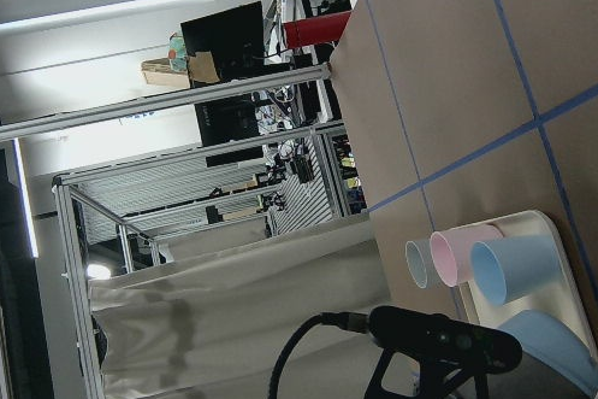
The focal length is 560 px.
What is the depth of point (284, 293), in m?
1.928
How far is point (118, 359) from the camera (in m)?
1.834
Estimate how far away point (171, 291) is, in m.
1.885
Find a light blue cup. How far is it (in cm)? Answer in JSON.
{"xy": [515, 265], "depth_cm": 61.6}
